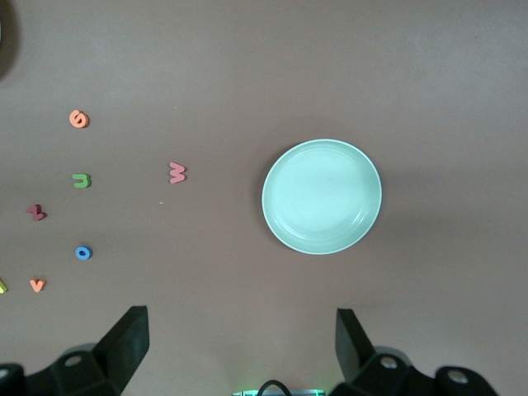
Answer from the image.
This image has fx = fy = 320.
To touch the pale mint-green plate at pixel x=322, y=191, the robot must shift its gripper 0.110 m to the right, 0.028 m up and 0.385 m forward.
